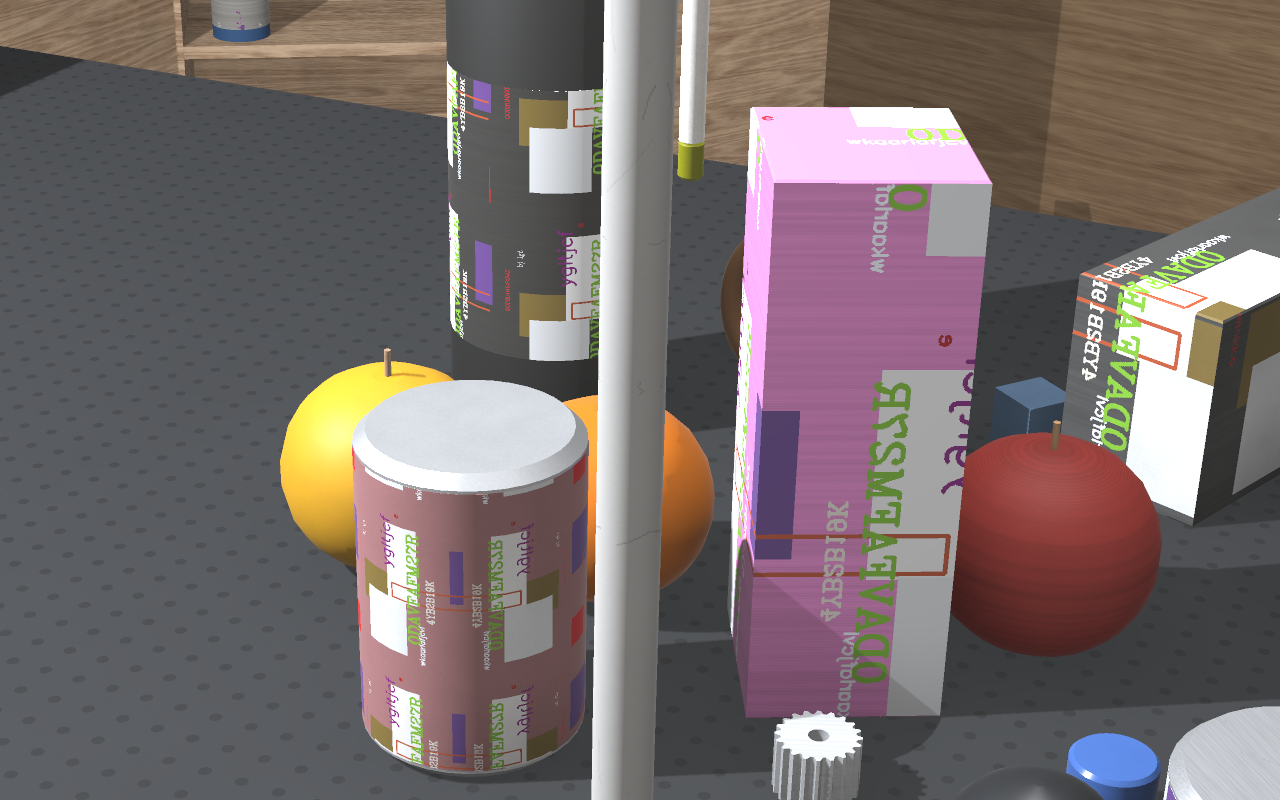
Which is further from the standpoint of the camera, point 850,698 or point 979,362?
point 979,362

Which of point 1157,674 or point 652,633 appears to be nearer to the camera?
point 652,633

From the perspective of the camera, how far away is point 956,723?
73.1 centimetres

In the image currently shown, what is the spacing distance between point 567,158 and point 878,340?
0.222 m

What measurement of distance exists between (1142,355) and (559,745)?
0.974ft

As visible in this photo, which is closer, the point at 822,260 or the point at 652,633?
the point at 652,633

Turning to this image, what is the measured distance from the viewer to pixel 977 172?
0.658m

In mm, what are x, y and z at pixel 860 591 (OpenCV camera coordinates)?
(72, 63, 711)

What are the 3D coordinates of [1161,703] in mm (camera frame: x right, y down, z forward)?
(179, 104, 745)

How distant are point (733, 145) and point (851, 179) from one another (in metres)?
2.032

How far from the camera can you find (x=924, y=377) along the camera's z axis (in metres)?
0.678

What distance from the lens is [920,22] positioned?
3542 mm

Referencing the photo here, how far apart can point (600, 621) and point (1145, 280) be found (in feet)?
1.306

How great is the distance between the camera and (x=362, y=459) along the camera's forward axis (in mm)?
664

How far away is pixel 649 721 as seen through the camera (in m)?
0.545

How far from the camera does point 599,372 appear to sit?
19.92 inches

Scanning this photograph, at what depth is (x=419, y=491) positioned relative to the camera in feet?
2.134
